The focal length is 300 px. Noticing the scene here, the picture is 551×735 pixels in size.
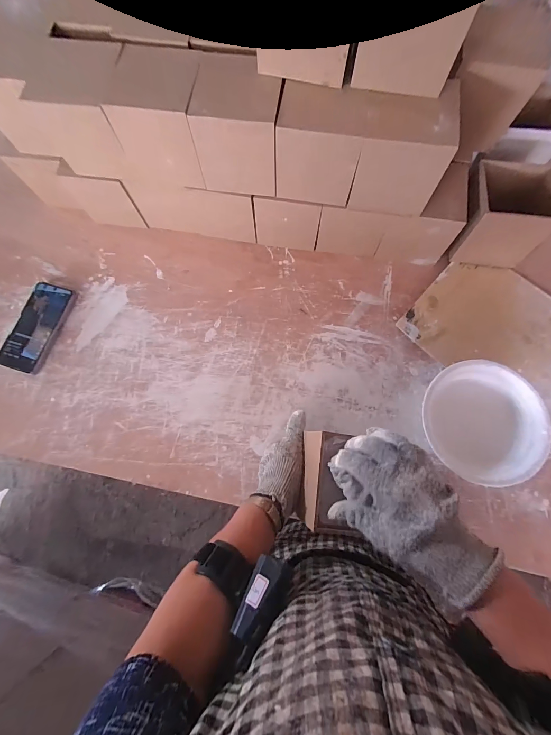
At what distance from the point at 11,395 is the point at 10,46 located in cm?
50.5

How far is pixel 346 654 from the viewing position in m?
0.20

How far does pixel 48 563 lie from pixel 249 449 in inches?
44.47

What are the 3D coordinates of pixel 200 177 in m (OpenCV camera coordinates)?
(-0.113, -0.285, 0.455)

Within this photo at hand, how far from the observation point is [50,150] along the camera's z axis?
468 mm

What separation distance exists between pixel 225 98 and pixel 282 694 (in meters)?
0.56

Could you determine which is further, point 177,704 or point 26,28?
point 26,28

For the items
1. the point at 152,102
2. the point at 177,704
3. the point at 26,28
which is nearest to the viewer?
the point at 177,704

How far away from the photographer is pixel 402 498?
27.2 cm

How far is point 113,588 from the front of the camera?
1060mm

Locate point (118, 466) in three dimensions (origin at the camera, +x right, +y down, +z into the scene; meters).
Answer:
(-0.245, 0.154, 0.473)

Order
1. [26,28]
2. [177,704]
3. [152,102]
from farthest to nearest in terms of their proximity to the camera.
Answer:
[26,28], [152,102], [177,704]

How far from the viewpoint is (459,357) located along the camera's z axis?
501 millimetres

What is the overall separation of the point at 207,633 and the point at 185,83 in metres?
0.60

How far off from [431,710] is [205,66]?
2.071 ft

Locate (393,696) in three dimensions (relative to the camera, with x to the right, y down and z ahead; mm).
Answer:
(65, 180, 166)

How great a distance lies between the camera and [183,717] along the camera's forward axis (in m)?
0.22

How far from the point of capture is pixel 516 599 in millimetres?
236

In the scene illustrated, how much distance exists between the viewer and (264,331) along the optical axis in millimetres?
531

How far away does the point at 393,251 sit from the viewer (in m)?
0.54

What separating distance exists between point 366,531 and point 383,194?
0.44 m

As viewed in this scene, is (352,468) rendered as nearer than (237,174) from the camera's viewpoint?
Yes
